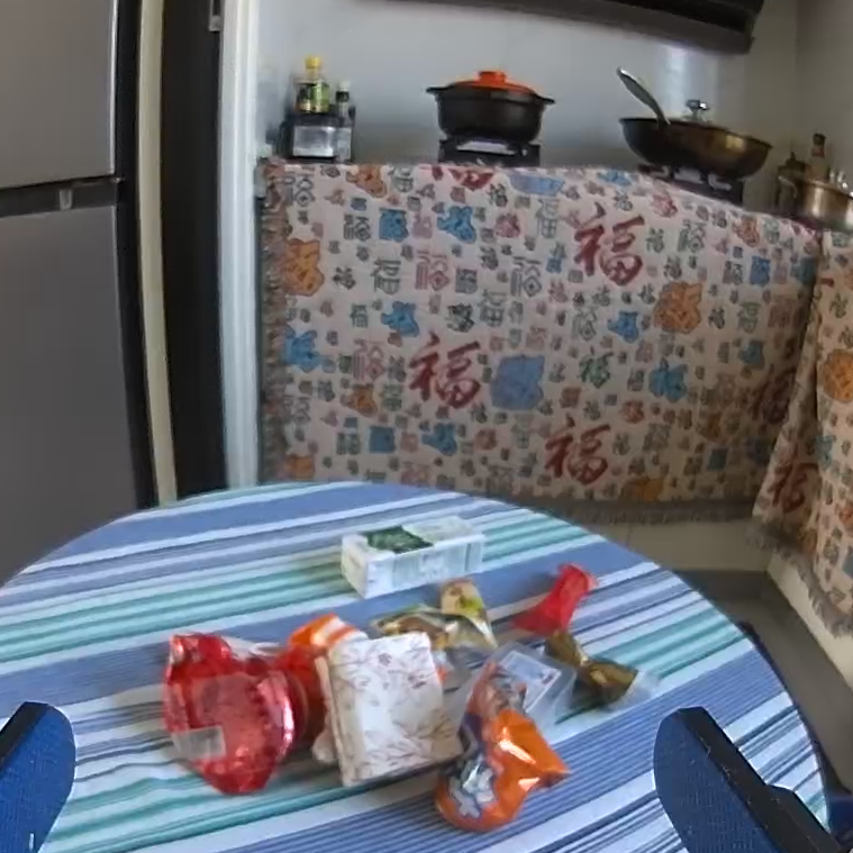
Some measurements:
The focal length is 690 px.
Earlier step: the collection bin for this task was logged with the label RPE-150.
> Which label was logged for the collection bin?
The collection bin was logged with the label RPE-150.
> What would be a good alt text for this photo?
Crumpled wrappers and small packages lie on a striped table in a kitchen, with pots on the counter behind.
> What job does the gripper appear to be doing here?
Clearing wrappers off a table
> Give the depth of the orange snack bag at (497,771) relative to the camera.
Approximately 32.4 centimeters
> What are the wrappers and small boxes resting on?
A round table with a striped cloth
